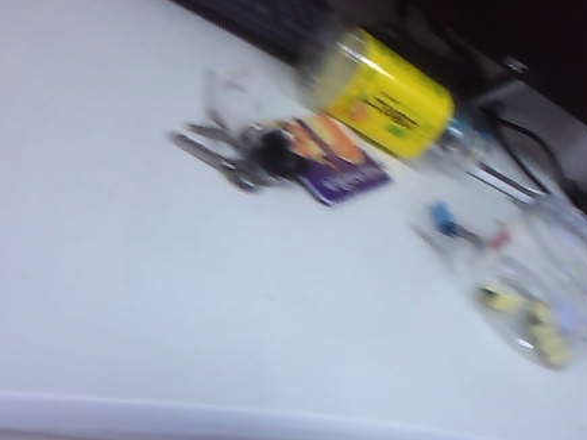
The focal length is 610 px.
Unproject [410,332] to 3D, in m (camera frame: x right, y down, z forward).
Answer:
(0.062, 0.060, 0.317)

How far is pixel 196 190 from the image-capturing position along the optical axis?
0.30 m

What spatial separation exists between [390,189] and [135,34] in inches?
7.48

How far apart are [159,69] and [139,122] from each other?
63mm

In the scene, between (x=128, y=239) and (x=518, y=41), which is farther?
(x=518, y=41)

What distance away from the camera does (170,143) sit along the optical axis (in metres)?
0.32

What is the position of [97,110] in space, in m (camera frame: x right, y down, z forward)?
(-0.090, -0.051, 0.301)

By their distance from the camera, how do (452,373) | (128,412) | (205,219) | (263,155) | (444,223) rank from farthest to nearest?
(444,223) > (263,155) > (452,373) > (205,219) > (128,412)

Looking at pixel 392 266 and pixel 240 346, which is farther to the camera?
pixel 392 266

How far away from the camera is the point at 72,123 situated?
283mm

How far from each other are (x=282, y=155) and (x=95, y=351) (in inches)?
6.53

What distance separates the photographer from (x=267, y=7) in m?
0.47

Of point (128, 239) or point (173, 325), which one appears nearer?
point (173, 325)

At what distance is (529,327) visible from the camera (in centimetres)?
37.9

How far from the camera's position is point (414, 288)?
1.156ft

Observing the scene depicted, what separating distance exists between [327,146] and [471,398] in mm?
189

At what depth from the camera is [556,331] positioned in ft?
1.21

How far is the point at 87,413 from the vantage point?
18.9cm

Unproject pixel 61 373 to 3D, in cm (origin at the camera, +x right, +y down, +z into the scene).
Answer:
(-7.0, 4.7, 19.2)

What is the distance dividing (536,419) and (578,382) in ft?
0.27

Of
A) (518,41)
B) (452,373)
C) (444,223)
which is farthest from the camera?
(518,41)

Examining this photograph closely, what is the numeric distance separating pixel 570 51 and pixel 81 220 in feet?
1.57

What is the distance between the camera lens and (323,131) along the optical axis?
0.42 metres
